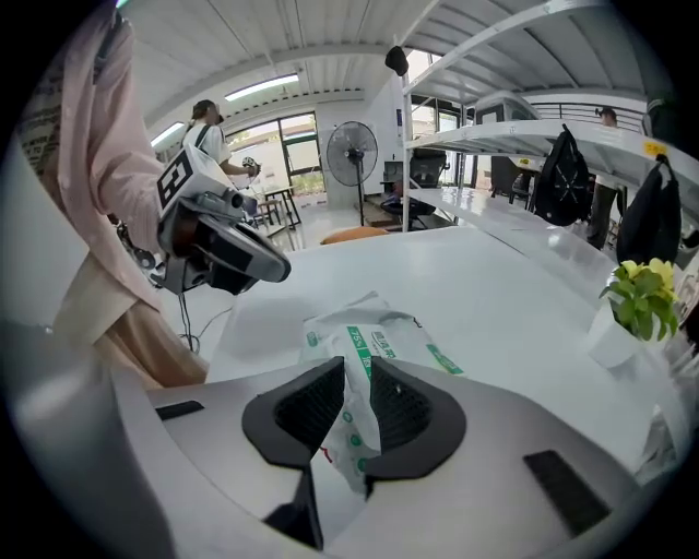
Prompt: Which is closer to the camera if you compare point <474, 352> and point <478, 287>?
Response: point <474, 352>

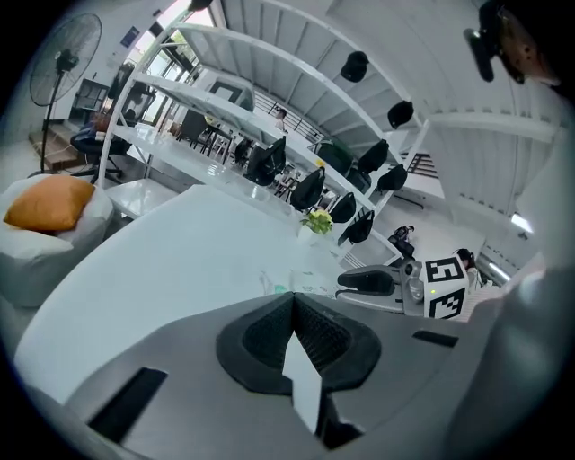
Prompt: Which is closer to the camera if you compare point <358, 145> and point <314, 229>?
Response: point <314, 229>

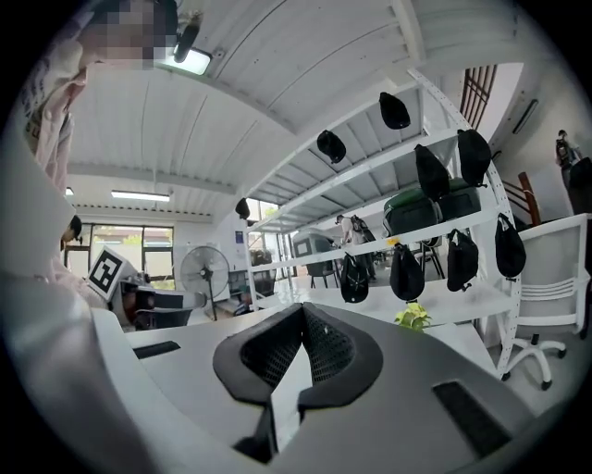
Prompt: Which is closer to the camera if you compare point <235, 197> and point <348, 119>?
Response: point <348, 119>

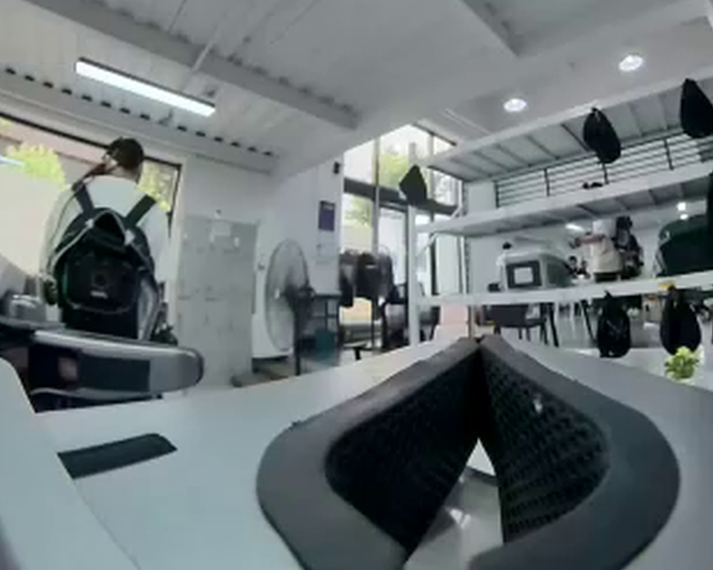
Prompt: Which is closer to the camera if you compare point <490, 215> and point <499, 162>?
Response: point <490, 215>

